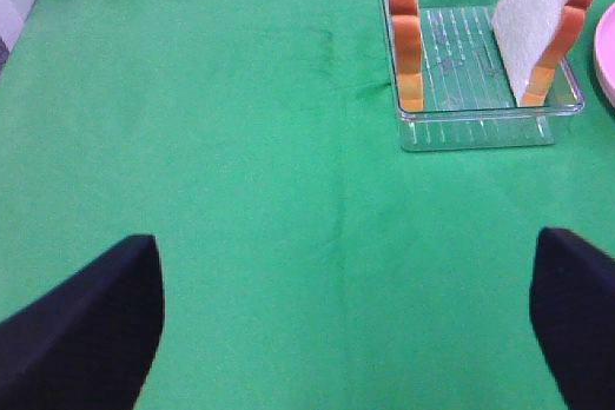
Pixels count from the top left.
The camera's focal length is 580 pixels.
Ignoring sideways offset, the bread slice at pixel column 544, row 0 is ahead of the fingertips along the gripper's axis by 32.6 centimetres.
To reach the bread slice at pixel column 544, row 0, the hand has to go right.
